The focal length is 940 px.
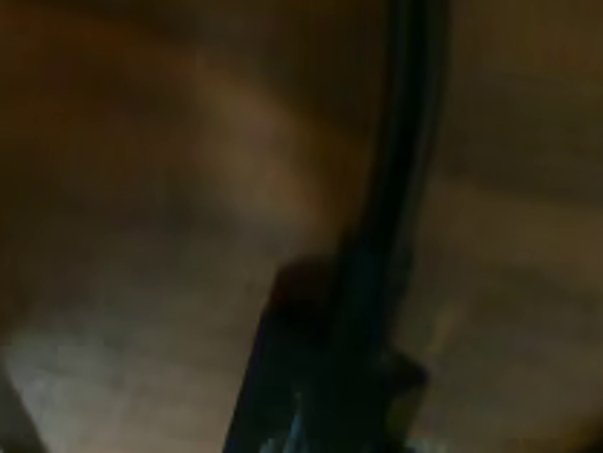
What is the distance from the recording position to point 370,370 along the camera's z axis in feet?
0.29

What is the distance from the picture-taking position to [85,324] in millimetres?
90

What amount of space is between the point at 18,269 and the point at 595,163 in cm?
5.2

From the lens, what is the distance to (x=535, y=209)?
9.0 cm

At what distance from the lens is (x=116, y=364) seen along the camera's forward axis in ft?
0.31

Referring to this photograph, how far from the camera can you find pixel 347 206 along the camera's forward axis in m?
0.09

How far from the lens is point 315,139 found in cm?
8.2

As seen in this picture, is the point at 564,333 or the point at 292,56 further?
the point at 564,333

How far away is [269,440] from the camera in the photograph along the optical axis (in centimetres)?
9.5

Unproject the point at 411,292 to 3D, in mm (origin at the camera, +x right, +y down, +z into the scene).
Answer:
(10, 6, 94)

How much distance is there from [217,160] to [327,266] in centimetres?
1.6

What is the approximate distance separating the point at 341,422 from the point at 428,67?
3.4 cm

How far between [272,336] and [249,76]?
27 mm

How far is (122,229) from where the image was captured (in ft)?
0.28

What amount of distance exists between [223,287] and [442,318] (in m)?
0.02

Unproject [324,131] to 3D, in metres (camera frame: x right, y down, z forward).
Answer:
(0.002, -0.008, 0.082)

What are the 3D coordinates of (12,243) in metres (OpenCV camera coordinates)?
(-0.027, 0.002, 0.083)

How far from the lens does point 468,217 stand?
0.09 m

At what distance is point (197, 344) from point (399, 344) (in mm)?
20
